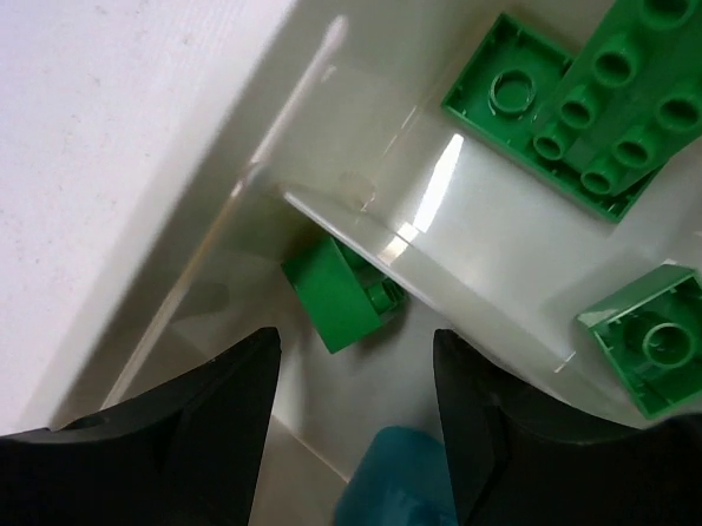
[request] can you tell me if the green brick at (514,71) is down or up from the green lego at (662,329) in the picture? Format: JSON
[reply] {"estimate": "up"}
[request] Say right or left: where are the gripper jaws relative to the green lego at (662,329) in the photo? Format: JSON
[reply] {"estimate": "left"}
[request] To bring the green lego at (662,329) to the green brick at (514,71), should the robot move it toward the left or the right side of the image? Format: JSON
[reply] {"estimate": "left"}
